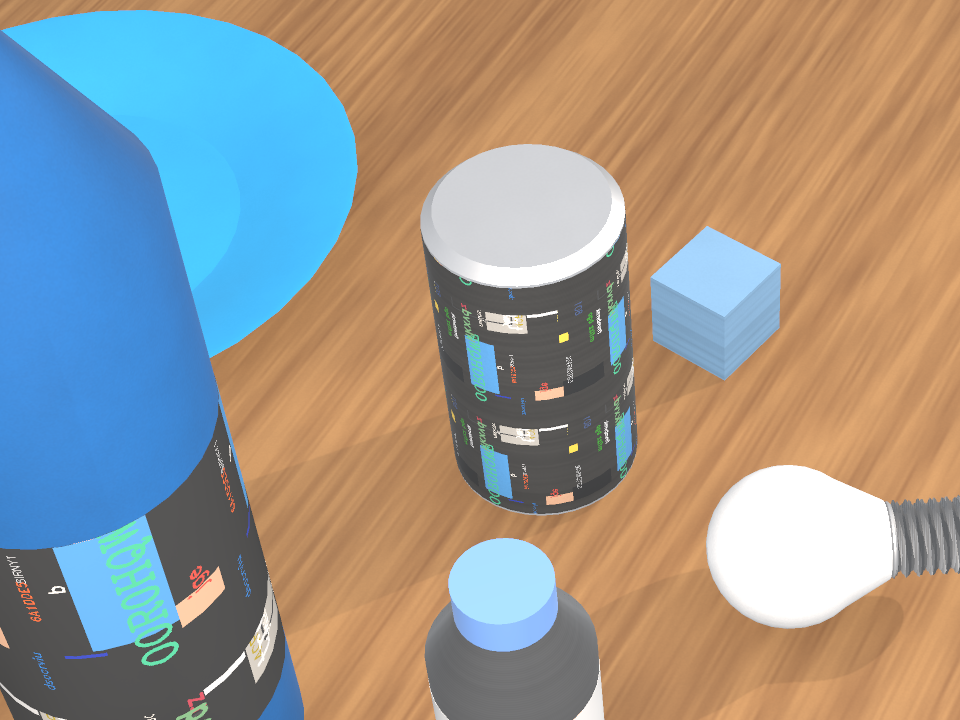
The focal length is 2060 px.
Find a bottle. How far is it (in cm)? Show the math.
Location: (512, 641)
Edges: (430, 629), (594, 629)
Size in pixels = 594 - 430 = 164 px
Real size ≈ 4.8 cm
Distance = focal length * real size / size in pixels = 2060 * 4.8 / 164 = 60.3 cm
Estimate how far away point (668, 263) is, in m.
0.760
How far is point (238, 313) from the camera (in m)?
0.787
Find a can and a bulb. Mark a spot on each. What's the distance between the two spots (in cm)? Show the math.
Can: pixel (533, 326), depth ≈ 65.3 cm
Bulb: pixel (820, 544), depth ≈ 65.0 cm
Difference in the image plane ≈ 11.4 cm
Depth difference = 65.3 - 65.0 = 0.3 cm
Straight-line distance = sqrt(difference in the image plane^2 + depth difference^2) = sqrt(11.4^2 + 0.3^2) = 11.4 cm
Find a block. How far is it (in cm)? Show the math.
Location: (715, 302)
Edges: (683, 357), (746, 246)
Size in pixels = sqrt((746 - 683)^2 + (357 - 246)^2) = 128 px
Real size ≈ 4.8 cm
Distance = focal length * real size / size in pixels = 2060 * 4.8 / 128 = 77.2 cm
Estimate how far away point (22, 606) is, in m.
0.558
